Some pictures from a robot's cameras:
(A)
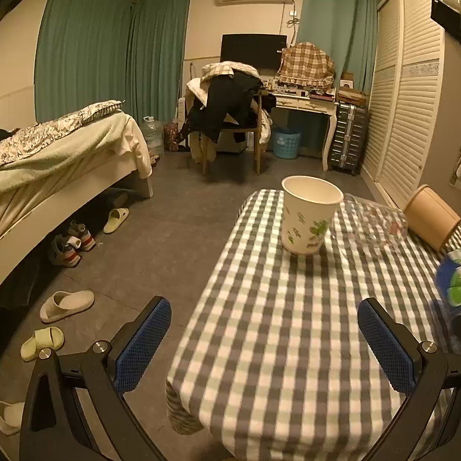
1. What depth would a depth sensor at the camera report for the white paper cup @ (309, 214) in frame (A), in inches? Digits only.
9.4
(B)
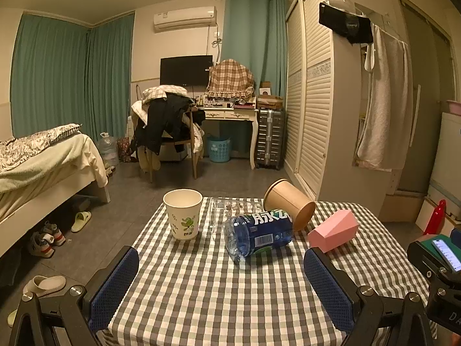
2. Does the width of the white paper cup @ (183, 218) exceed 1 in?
Yes.
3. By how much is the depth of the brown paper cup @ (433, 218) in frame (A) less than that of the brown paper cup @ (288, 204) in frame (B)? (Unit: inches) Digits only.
4.3
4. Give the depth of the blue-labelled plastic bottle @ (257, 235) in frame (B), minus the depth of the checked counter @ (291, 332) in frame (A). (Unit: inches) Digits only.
4.7
